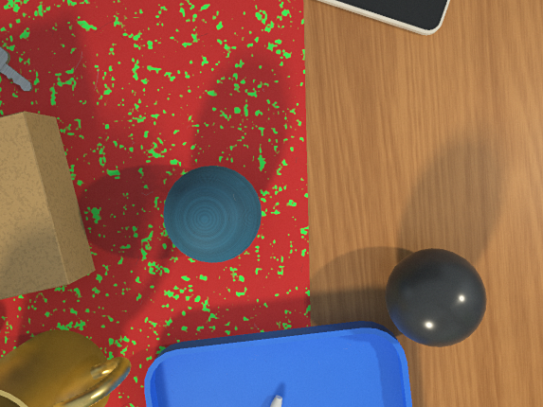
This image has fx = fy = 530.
- which is nearer, the tray at (288, 366) or the mug at (47, 385)
Answer in a sentence.
- That's the mug.
- Range to the ball at (212, 214)? [inches] Tell me briefly.
- Roughly 13.0 inches.
- Please report the distance between the lens and the point at (216, 330). [inches] Tell me briefly.
- Around 15.9 inches.
- Need depth of the box at (25, 209) from the camera. [inches] Tell me briefly.
- About 14.0 inches.
